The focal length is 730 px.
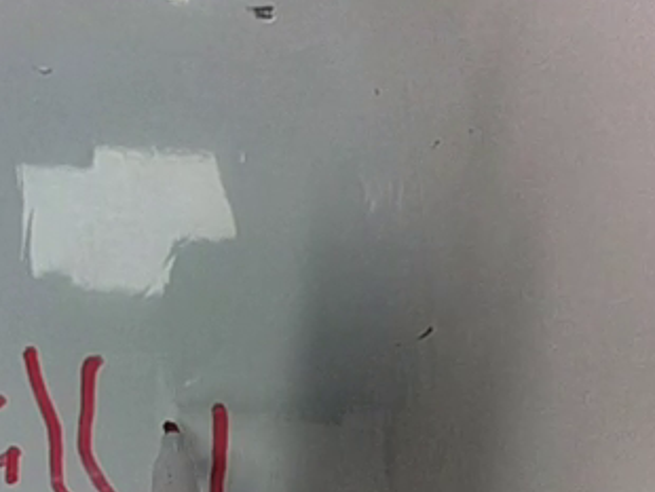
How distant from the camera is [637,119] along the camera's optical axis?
137mm

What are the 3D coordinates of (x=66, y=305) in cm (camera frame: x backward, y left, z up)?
(-13.9, 5.2, -1.2)

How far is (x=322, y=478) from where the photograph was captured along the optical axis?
149mm

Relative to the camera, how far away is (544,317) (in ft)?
0.473

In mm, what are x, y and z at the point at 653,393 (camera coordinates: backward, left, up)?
(-149, -73, -31)

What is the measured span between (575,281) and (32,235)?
0.359 feet

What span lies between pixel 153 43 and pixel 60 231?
1.63 inches

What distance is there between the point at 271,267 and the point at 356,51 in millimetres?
44

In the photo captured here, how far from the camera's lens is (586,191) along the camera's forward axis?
139mm

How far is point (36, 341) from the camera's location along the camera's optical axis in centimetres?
14.1

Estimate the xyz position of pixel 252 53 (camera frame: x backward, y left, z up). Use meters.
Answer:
(-0.131, 0.013, 0.036)

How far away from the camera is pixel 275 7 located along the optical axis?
13.0cm

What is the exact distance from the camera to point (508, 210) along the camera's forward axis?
0.139 m

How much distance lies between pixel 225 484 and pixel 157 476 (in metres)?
0.016

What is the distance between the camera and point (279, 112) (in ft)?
0.440

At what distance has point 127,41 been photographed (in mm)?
130

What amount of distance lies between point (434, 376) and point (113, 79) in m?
0.086

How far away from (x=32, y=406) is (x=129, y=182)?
5.4cm
